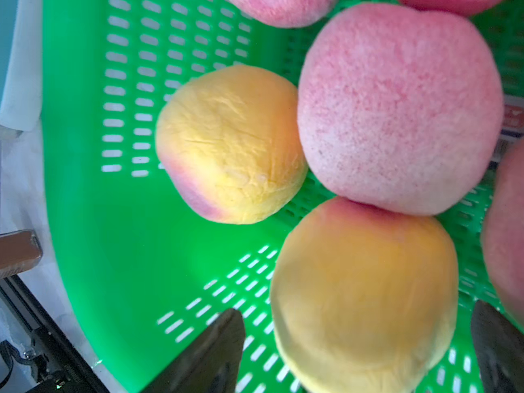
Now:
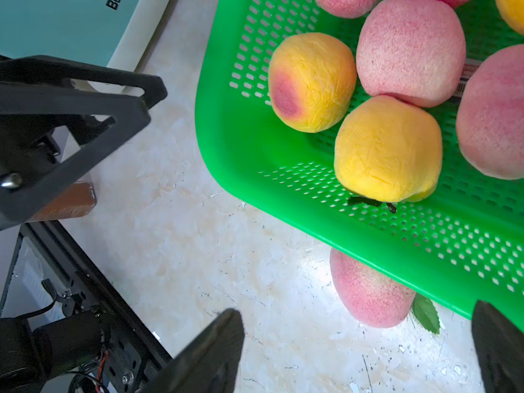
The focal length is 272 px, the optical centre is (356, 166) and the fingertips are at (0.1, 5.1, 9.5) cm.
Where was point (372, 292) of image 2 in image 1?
out of view
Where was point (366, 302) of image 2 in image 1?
out of view
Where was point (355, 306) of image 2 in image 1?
out of view
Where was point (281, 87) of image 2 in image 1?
[177, 180]
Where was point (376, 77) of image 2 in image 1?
[332, 179]
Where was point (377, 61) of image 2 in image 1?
[329, 154]
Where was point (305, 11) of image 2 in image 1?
[227, 17]
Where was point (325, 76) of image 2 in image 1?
[244, 163]
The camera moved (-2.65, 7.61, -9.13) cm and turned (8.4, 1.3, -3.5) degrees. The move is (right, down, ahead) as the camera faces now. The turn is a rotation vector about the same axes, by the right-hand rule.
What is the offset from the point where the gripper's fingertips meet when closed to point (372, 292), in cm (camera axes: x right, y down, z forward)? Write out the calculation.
Same point in image 1: out of view, so can't triangulate
Estimated depth ≈ 18.4 cm
Right of the camera ≈ 1.1 cm
Down from the camera ≈ 7.9 cm
Offset = (right, down, depth) - fingertips = (1.1, 7.9, 18.4) - (0.1, 5.1, 9.5) = (1.0, 2.8, 8.9) cm
Between the fingers? no
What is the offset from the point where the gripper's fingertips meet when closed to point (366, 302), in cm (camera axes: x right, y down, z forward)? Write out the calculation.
Same point in image 1: out of view, so can't triangulate
Estimated depth ≈ 18.6 cm
Right of the camera ≈ 0.7 cm
Down from the camera ≈ 8.7 cm
Offset = (right, down, depth) - fingertips = (0.7, 8.7, 18.6) - (0.1, 5.1, 9.5) = (0.6, 3.6, 9.1) cm
Between the fingers? no
